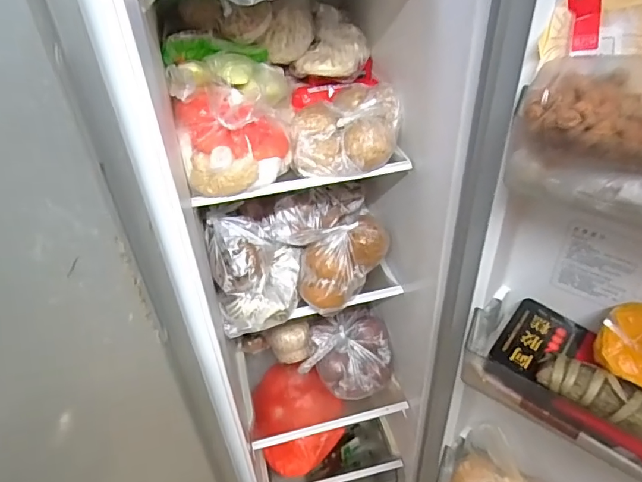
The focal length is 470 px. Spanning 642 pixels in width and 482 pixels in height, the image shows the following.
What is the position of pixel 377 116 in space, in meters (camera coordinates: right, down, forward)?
(0.087, -0.192, 0.725)

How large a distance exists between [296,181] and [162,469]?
997 millimetres

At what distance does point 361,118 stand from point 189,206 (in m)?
0.281

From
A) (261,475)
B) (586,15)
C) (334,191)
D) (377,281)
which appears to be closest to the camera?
(586,15)

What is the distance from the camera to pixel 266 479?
1170 mm

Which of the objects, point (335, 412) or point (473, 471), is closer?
point (473, 471)

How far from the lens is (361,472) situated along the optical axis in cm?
123.5

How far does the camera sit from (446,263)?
0.714 m

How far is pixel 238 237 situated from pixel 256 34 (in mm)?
317

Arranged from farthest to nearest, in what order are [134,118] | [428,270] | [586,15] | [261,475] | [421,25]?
[261,475] > [428,270] > [421,25] > [134,118] > [586,15]

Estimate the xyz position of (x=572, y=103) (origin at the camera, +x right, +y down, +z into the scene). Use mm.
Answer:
(195, -107, 366)

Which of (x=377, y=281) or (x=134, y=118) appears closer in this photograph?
(x=134, y=118)

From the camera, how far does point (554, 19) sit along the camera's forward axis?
392 mm

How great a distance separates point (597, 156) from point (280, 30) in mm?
536

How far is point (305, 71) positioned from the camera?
0.767m

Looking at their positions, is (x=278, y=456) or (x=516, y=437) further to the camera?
(x=278, y=456)

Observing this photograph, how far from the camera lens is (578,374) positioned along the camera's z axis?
49.7cm

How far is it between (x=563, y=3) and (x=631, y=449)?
44.0 cm

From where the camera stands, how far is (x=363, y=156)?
0.691 meters

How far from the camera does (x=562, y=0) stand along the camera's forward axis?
15.33 inches

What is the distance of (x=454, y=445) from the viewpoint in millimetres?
833

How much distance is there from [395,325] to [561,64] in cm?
73.0

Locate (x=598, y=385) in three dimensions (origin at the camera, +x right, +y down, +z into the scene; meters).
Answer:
(0.289, 0.151, 0.491)
